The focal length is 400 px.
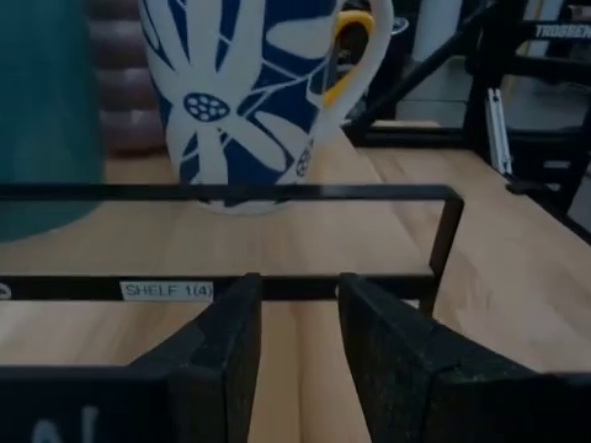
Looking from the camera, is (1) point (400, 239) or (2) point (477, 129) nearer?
(1) point (400, 239)

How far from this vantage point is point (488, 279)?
15.80 inches

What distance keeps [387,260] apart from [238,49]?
97mm

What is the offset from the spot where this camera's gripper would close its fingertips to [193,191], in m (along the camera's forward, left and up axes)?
(0.036, 0.041, 0.031)

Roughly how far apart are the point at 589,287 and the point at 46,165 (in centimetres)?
46.6

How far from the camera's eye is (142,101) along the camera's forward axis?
224 millimetres

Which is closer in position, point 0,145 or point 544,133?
point 0,145

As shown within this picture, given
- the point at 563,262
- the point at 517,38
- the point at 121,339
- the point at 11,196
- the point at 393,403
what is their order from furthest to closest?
1. the point at 517,38
2. the point at 563,262
3. the point at 121,339
4. the point at 11,196
5. the point at 393,403

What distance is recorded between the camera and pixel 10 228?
0.485ft

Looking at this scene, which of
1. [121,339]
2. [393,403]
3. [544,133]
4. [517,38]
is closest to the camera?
[393,403]

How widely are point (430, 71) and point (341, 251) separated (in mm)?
622

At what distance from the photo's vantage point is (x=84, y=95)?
0.17 m

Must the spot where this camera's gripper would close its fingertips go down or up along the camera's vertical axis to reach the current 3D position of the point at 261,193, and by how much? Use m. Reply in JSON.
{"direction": "up", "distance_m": 0.030}

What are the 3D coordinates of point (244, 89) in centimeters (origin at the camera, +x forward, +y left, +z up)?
(15.1, 2.0, 5.0)

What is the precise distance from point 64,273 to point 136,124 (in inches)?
4.53

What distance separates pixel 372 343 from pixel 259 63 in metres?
0.11

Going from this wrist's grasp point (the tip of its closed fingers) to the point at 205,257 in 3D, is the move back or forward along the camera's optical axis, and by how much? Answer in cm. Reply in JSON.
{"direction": "forward", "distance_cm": 4.3}

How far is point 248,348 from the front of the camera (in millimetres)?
79

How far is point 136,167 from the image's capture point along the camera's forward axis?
0.23 metres

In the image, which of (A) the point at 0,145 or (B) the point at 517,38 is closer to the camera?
(A) the point at 0,145

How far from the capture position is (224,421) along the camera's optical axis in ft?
0.19

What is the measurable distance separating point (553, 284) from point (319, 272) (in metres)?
0.35

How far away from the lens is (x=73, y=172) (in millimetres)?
168

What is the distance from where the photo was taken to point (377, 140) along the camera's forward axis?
29.38 inches

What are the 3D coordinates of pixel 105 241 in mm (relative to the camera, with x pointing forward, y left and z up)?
(154, 76, -8)

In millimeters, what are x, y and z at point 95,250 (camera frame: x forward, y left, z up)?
(150, 78, -11)

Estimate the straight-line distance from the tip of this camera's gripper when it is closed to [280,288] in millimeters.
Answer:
41
